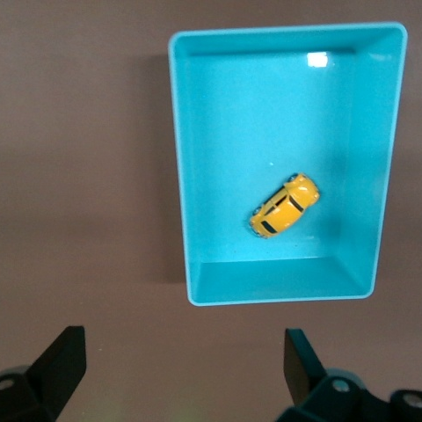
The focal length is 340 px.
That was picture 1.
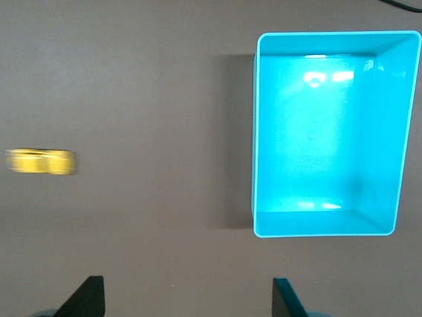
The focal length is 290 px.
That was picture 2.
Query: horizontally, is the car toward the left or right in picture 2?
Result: left
